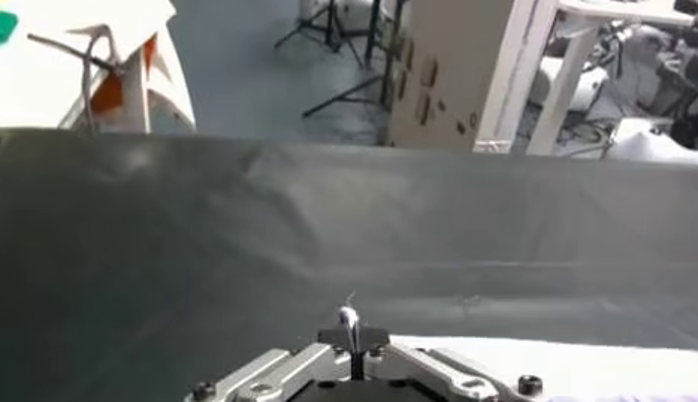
For my depth test, please say which of pixel <398, 201> and the shirt located at <631, 398> is the farther object. pixel <398, 201>
How far back from the lens is pixel <486, 103>? I need it in cm. Digits only. 123.4
Depth estimate for pixel <567, 304>, please. I need it in cm. Digits only. 32.5
What's the depth to pixel <262, 186>? I need it in cm. Digits only. 38.9
